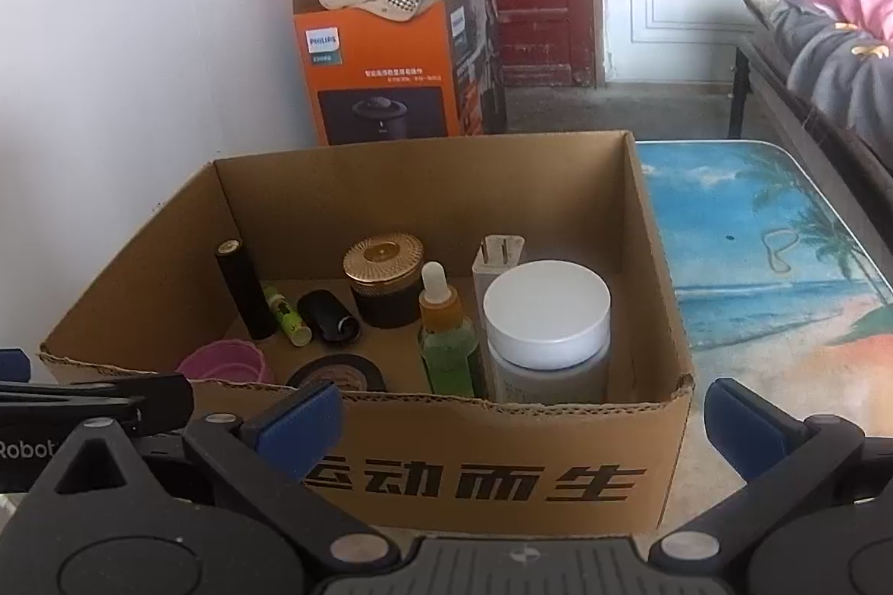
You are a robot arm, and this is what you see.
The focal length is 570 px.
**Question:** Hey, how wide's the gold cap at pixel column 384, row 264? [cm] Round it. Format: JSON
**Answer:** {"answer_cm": 5}

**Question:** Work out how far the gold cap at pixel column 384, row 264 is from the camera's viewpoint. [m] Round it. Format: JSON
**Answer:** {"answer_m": 0.36}

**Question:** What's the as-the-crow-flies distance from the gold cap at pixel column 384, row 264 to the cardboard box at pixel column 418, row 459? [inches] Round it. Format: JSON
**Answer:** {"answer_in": 7}

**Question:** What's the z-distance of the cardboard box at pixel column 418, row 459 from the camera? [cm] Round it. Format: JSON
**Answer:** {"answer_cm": 20}

